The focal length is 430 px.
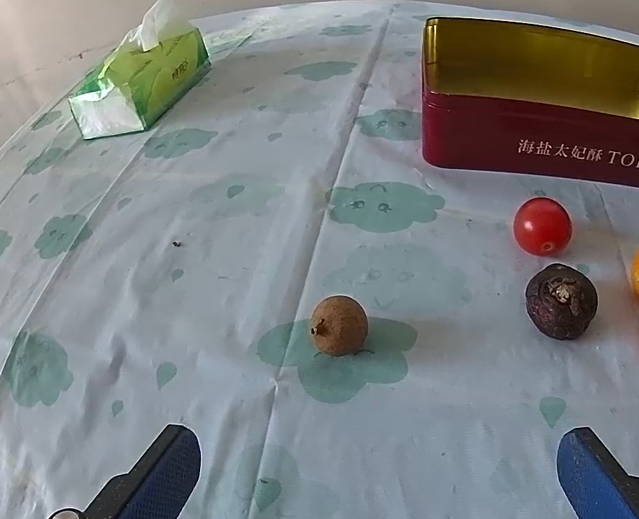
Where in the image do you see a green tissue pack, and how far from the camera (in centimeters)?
(140, 80), 35.0 centimeters

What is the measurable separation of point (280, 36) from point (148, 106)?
0.216 m

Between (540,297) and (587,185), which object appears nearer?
(540,297)

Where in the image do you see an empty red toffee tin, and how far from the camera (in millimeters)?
(579, 148), 222 millimeters

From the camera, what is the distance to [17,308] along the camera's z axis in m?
0.245

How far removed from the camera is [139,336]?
8.29 inches

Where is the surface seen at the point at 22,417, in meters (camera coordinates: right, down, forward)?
(-0.170, 0.080, 0.188)

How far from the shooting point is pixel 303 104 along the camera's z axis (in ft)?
1.134

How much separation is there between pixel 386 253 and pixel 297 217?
0.196 feet

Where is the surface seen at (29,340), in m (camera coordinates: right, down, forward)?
(-0.185, 0.044, 0.224)

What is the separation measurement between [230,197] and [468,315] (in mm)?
167

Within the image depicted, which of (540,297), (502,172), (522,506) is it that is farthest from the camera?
(502,172)

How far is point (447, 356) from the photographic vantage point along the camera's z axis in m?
0.175

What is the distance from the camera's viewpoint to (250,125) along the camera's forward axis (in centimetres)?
33.6

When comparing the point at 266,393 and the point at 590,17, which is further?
the point at 590,17

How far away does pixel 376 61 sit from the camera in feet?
1.293

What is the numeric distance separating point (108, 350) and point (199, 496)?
0.097 meters

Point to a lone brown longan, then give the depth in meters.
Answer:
(339,325), 0.171 meters

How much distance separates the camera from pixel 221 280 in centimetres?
22.6

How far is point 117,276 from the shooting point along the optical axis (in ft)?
0.802
